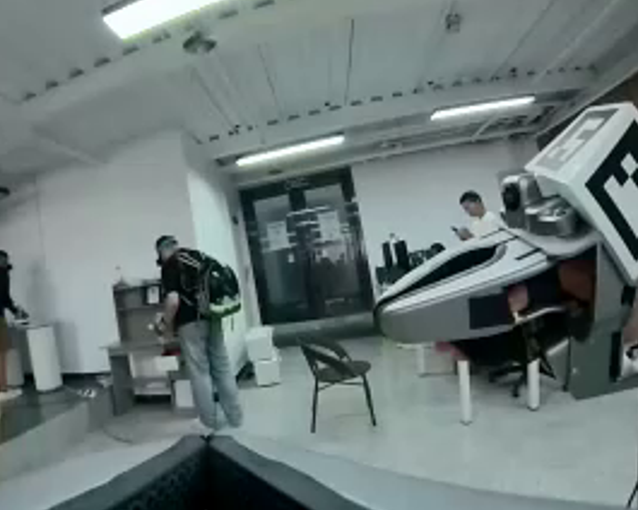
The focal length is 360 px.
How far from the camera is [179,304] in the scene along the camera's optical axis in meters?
2.50

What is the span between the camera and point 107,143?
10.978 ft

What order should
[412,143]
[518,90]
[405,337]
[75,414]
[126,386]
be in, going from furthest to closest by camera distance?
1. [412,143]
2. [518,90]
3. [126,386]
4. [75,414]
5. [405,337]

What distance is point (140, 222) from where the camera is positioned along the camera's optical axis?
336.6cm

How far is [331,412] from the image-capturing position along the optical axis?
2.87 m

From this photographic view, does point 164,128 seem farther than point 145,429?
Yes

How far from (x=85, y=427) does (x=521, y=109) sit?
637.6cm

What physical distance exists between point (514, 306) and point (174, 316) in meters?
2.61

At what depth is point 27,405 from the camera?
96.26 inches

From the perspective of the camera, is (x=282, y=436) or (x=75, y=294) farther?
(x=75, y=294)

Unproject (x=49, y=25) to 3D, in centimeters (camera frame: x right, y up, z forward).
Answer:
(-149.2, 141.9, 153.9)

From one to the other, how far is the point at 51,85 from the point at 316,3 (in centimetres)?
200.6

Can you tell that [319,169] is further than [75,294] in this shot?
Yes

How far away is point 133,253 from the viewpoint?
3358mm

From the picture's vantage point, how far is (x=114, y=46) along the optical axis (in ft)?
6.52

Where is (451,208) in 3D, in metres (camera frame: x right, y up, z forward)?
(1.996, 0.690, 5.621)

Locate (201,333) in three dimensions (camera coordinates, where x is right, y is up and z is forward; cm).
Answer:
(-85.9, -59.6, 258.5)

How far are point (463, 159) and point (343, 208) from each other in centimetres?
200.8

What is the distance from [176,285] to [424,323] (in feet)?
8.28

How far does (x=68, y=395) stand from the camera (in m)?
2.76

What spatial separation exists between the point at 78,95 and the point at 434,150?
194.74 inches

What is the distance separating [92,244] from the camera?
3334mm

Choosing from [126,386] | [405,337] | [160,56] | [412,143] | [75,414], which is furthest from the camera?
[412,143]
